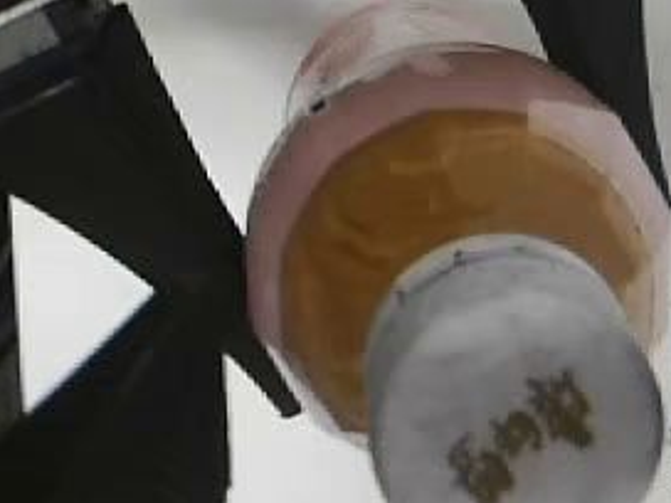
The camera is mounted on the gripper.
Euclidean distance the white cap at (516, 427) to point (62, 146):
8.0 cm
Euclidean distance point (117, 112) to point (635, 178):
7.1 cm
Euclidean distance point (573, 67) to point (129, 188):
6.9 cm
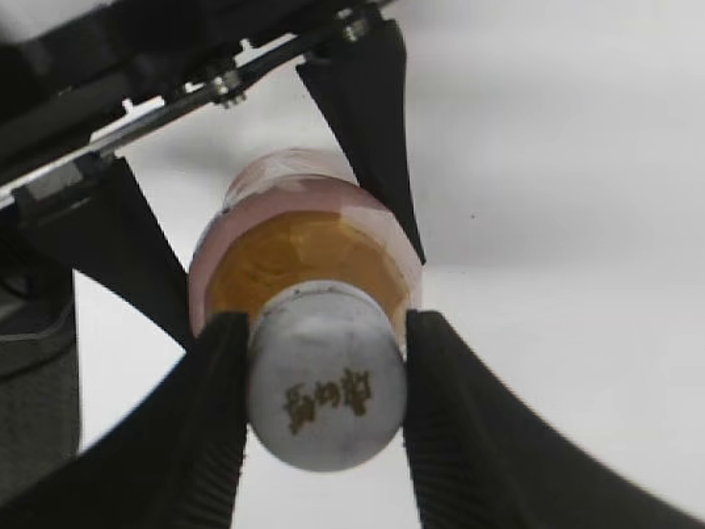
Euclidean distance the cap at (326, 389) to point (353, 527):
27.8 cm
Euclidean distance point (344, 5) to point (208, 133):
16.1 cm
Euclidean distance point (462, 349) to point (32, 527):
6.3 cm
